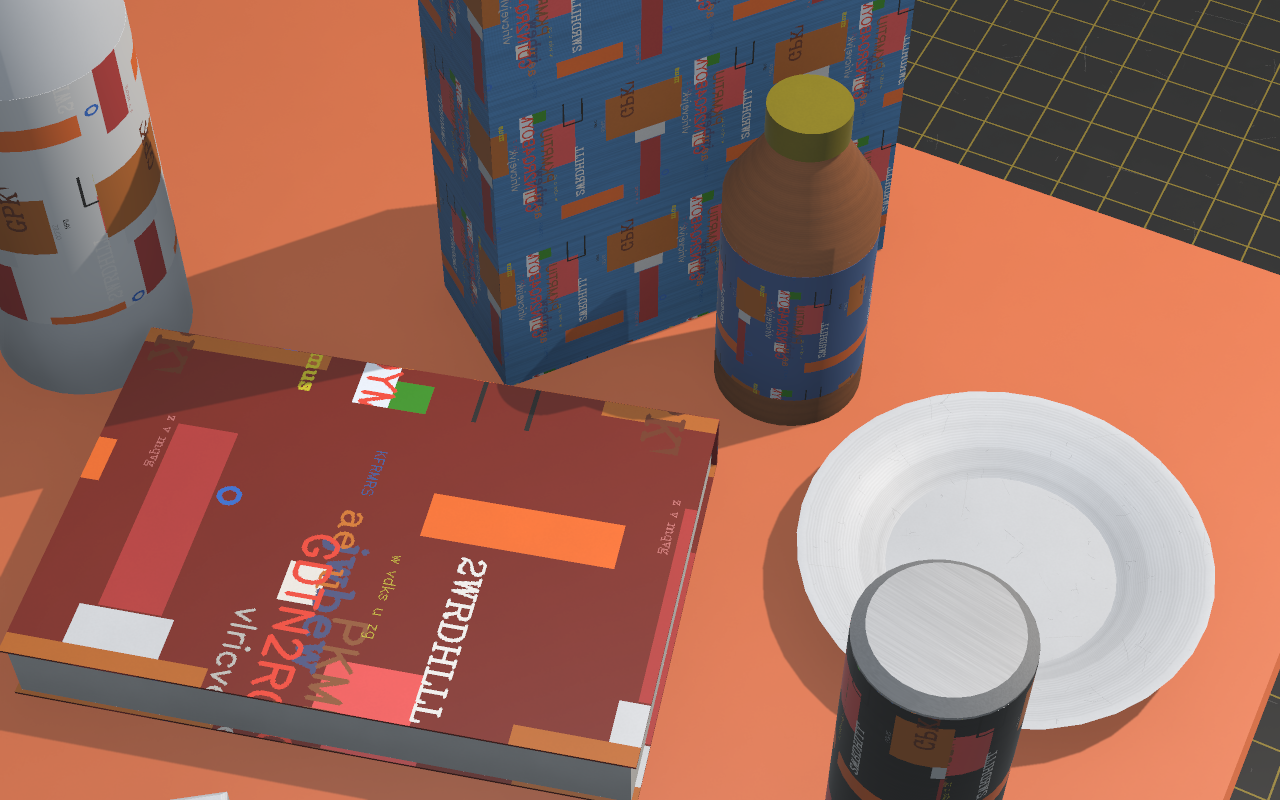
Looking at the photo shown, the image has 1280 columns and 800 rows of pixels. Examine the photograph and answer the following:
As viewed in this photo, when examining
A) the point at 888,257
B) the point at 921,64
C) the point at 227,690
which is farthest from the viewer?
the point at 921,64

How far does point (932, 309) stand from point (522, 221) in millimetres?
184

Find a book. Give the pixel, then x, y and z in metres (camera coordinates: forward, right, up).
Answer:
(375, 564), at (0.745, -0.091, -0.057)

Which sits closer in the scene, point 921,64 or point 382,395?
point 382,395

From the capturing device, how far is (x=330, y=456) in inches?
30.52

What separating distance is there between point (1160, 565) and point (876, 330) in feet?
0.50

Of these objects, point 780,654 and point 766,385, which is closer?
point 780,654

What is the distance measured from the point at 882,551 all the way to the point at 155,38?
41.4 cm

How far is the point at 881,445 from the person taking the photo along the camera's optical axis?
0.80 meters

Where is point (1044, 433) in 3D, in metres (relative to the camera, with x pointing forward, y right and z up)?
(0.802, 0.150, -0.012)

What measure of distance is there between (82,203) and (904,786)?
1.157 ft

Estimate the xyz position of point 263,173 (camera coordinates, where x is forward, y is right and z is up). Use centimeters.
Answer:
(90.6, -15.8, 9.5)

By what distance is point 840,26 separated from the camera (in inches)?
30.38

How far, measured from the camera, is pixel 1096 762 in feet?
2.38

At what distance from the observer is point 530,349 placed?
820 millimetres

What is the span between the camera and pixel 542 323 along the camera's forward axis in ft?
2.67

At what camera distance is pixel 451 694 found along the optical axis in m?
0.71

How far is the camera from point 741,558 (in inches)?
30.71
